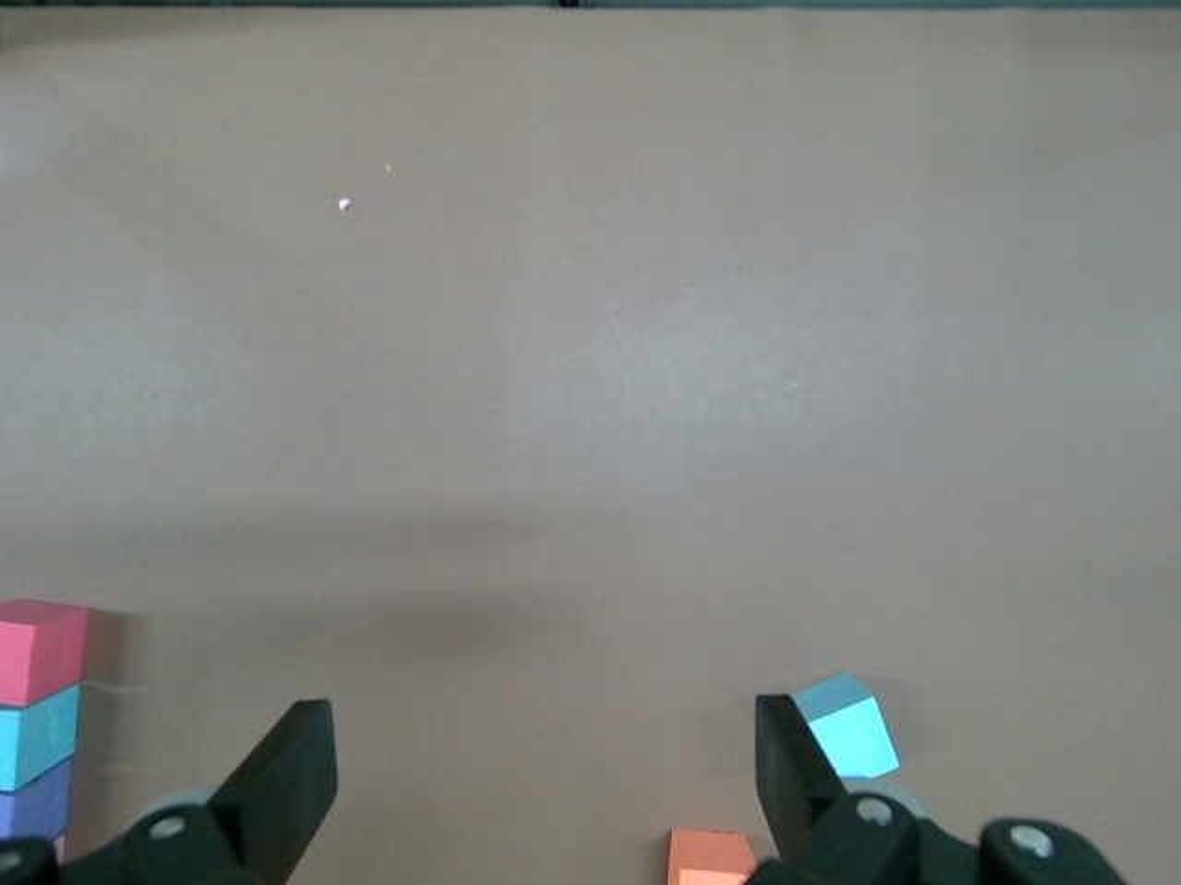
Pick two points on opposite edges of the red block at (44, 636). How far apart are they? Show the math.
Physical span ≈ 7.4 cm
Edges: (44, 601), (44, 697)
Span in the image = 697 - 601 = 96 px
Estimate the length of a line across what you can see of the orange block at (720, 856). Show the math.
Physical span ≈ 6.7 cm
Edges: (670, 856), (753, 856)
Span in the image = 753 - 670 = 83 px
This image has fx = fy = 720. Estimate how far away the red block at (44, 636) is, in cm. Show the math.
Depth = focal length · physical span / span in the image = 720 · 7.4 / 96 = 55.5 cm
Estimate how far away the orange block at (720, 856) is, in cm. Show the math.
Depth = focal length · physical span / span in the image = 720 · 6.7 / 83 = 58.1 cm
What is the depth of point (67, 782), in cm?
58.0
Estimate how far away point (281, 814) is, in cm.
12.3
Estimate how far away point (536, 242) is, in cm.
58.3
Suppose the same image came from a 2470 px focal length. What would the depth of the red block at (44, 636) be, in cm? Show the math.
Depth = focal length · physical span / span in the image = 2470 · 7.4 / 96 = 190.4 cm
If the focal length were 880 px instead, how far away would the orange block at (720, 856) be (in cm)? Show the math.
Depth = focal length · physical span / span in the image = 880 · 6.7 / 83 = 71.0 cm
